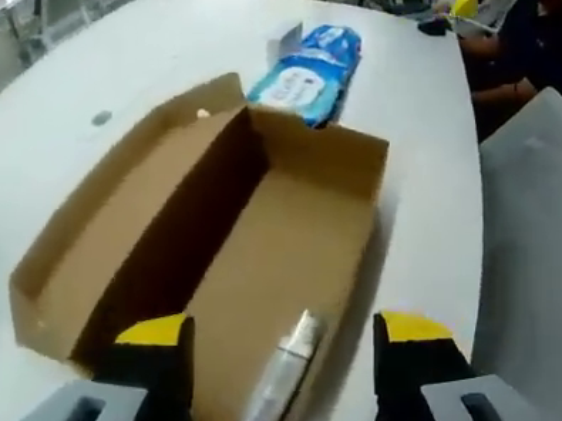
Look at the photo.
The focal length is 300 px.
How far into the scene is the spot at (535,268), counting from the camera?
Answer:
Roughly 25.1 centimetres.
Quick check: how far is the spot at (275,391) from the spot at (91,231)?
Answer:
Somewhere around 24.8 centimetres.
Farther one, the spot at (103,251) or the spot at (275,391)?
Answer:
The spot at (103,251) lies farther out.
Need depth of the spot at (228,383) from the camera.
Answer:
Its depth is about 22.7 centimetres.
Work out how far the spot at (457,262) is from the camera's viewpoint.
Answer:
That's 28.6 centimetres.
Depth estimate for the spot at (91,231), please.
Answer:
28.5 centimetres from the camera.
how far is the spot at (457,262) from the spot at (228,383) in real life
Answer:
About 26.1 centimetres apart.
